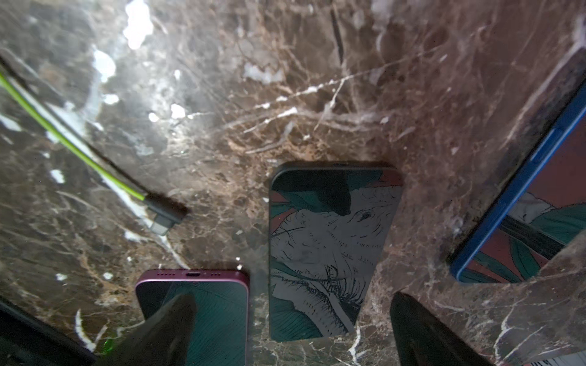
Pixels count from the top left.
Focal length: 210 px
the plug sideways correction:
left by 6 cm
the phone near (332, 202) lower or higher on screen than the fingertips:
higher
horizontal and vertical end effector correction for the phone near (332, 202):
right by 2 cm and up by 3 cm
